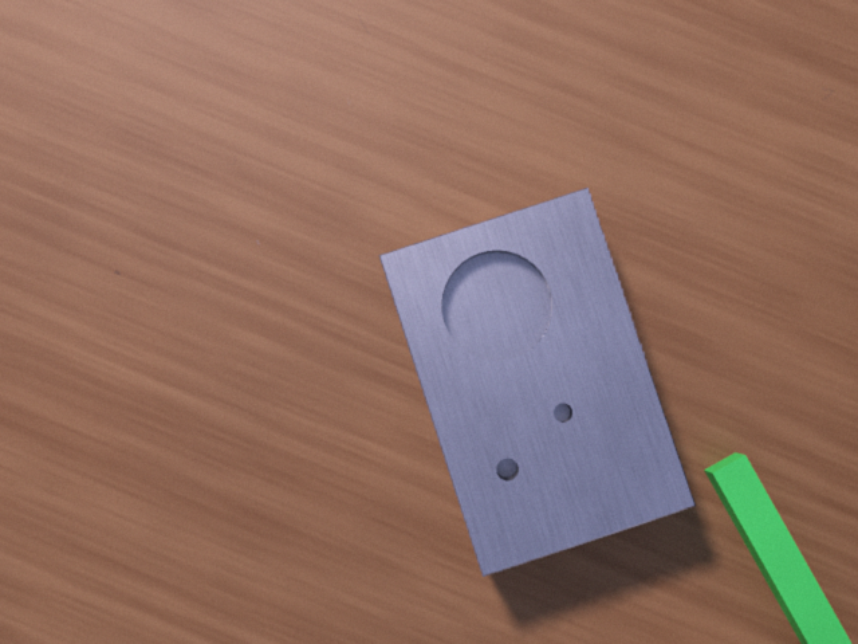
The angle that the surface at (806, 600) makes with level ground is 0 deg.
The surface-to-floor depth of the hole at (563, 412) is 1 cm.
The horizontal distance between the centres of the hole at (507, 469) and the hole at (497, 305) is 5 cm.
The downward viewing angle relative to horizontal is 85 deg.
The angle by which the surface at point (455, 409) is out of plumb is 90 deg.
